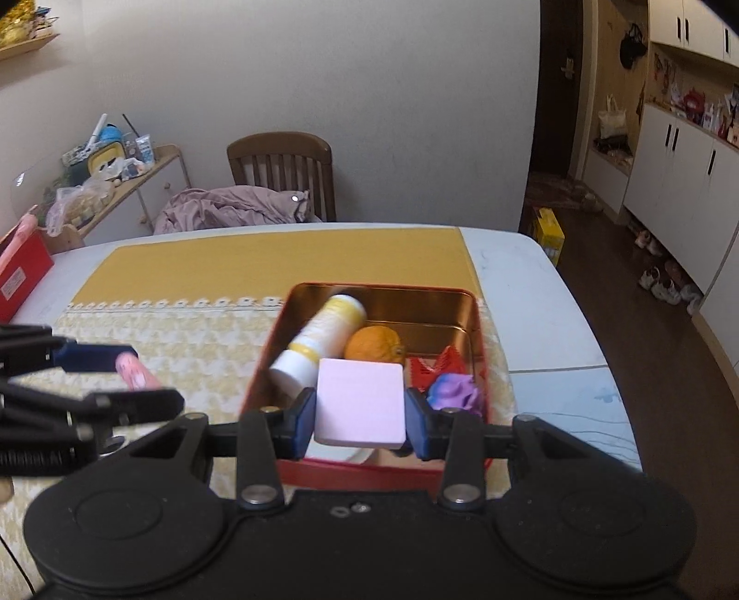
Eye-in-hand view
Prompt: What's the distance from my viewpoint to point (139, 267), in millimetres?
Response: 516 mm

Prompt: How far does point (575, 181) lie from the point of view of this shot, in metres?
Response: 2.363 m

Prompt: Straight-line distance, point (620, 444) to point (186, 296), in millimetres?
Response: 561 mm

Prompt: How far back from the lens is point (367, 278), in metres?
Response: 0.442 m

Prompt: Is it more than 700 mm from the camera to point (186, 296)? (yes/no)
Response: no

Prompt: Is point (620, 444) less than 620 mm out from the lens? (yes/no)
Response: yes

